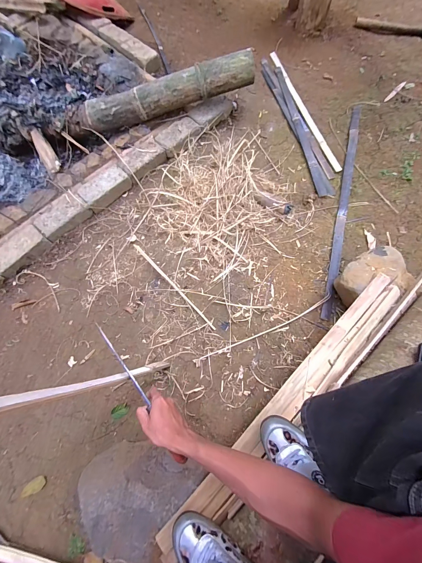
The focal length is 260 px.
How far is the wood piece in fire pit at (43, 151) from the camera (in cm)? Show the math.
Endpoints: (32, 129), (57, 172)
True size ≈ 22.6 cm
Size in the image = sqrt((57 - 32)^2 + (172 - 129)^2) = 50 px
Distance = focal length * true size / size in the image = 260 * 22.6 / 50 = 117.5 cm
